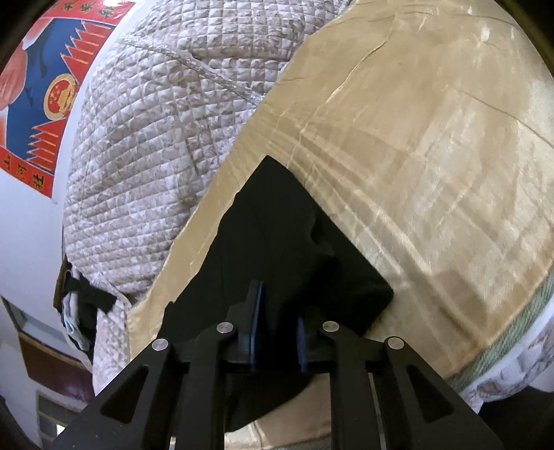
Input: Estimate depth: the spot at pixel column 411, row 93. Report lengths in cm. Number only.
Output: 9.7
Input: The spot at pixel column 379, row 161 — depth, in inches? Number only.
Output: 4.3
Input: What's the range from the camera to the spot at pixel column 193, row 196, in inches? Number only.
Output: 19.9
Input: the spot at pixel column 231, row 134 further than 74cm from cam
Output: nope
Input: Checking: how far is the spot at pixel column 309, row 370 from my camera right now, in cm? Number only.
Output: 6.3
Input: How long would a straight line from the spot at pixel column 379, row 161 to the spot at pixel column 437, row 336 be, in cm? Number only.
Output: 9.8
